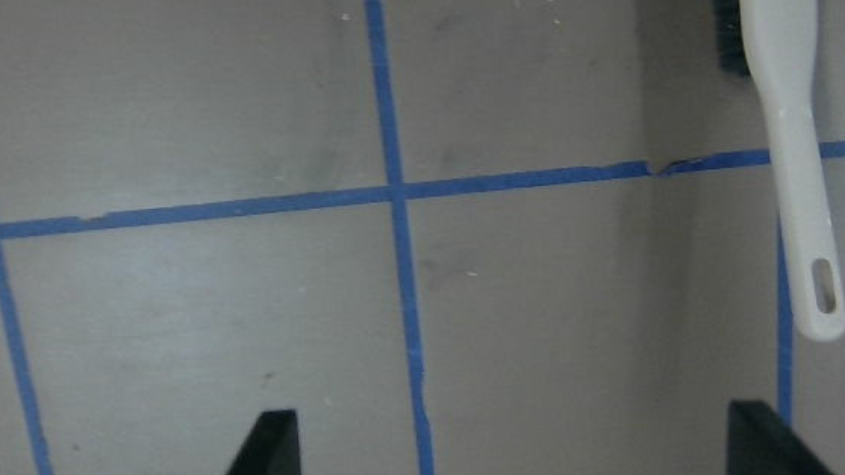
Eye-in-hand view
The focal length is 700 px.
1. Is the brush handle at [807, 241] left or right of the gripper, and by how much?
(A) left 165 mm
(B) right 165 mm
B
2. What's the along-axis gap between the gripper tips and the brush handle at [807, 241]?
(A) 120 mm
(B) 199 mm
B
